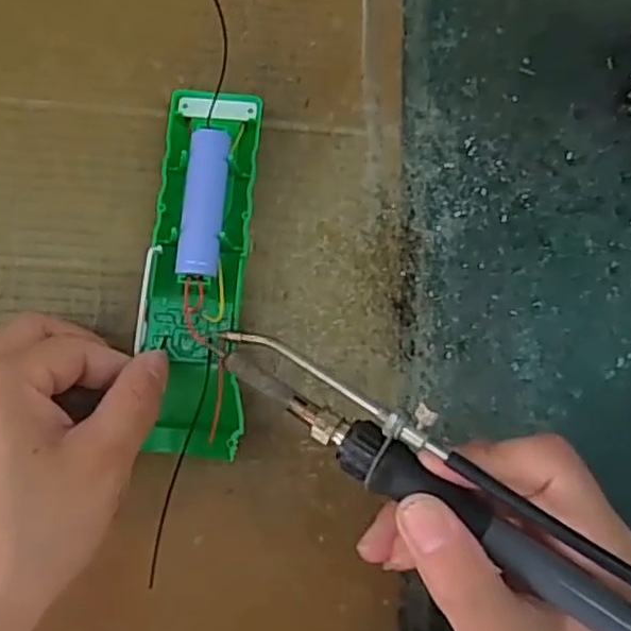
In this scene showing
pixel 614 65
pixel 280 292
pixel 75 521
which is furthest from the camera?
pixel 614 65

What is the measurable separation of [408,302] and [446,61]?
124 mm

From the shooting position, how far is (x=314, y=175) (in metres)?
0.325

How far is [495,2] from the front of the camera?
1.141 ft

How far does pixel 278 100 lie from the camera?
0.322m

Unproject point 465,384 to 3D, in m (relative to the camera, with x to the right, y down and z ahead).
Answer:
(0.070, 0.031, 0.340)

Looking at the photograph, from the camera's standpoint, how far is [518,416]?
345 millimetres

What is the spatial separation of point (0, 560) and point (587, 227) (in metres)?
0.296

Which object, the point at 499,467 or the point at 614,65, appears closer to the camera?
the point at 499,467

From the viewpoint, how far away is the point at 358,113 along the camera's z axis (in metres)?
0.329

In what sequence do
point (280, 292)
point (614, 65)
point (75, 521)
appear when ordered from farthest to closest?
point (614, 65), point (280, 292), point (75, 521)

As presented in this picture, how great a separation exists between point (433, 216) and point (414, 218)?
0.010 m

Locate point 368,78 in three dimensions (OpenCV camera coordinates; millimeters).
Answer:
(25, -117, 330)

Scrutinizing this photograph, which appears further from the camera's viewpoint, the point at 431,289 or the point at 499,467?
the point at 431,289

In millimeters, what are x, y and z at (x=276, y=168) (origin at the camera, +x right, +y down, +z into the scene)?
(-19, -71, 321)

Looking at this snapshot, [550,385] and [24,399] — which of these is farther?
[550,385]

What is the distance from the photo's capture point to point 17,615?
207mm

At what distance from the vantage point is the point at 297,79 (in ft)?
1.062

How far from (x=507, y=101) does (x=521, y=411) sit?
15.3cm

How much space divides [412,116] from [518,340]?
0.396ft

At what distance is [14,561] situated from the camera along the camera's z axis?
0.209m

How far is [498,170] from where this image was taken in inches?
13.65

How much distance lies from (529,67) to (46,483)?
294 mm
